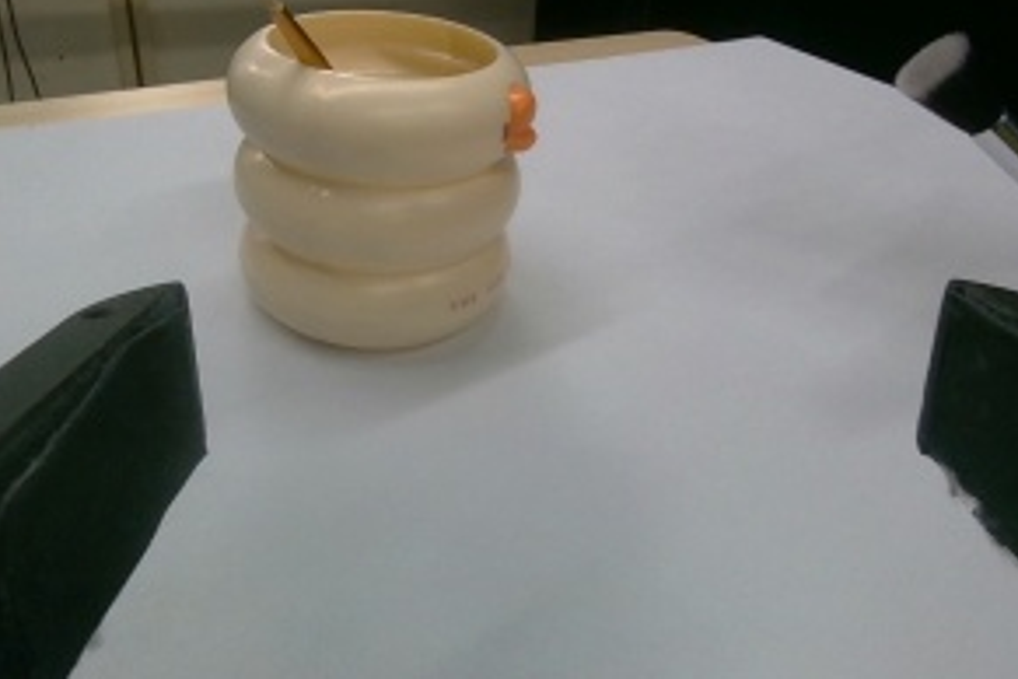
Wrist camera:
the cup width estimate (cm):
9.6
the cup camera distance (cm):
23.4
